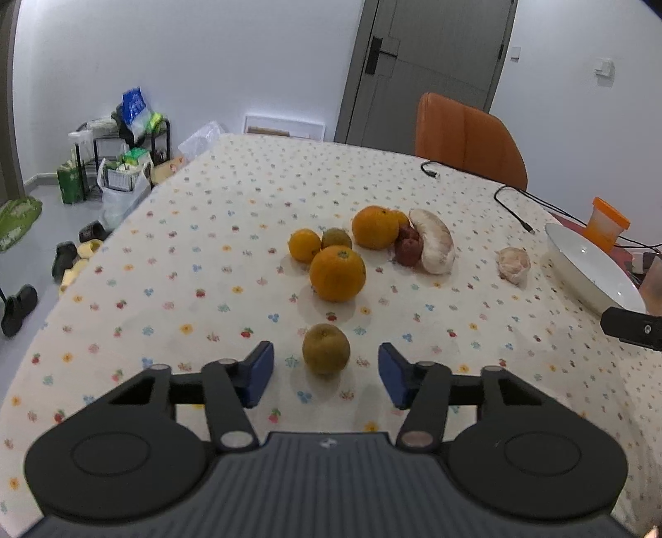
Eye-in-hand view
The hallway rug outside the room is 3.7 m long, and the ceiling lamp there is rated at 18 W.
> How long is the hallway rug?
The hallway rug is 3.7 m long.
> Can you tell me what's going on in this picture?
A black two-fingered gripper is in front of a small brownish-green fruit on a table with a patterned cloth, with more fruit and other items further back in a room.
> The surface at (364, 15) farther than the point at (513, 263) by (centimetres)? Digits only.
89.1
> Let me know the depth of the small brownish-green fruit at (325, 349). (in centimetres) Digits only.
15.6
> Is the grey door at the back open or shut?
Shut
> Compute the depth of the dark red fruit at (408, 250) in camera coordinates. (in centimetres) Digits only.
25.8
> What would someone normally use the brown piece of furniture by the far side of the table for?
Sitting on
> For the log: distance between the small brownish-green fruit at (325, 349) and the point at (513, 263) (centimetres)? Digits only.
24.0
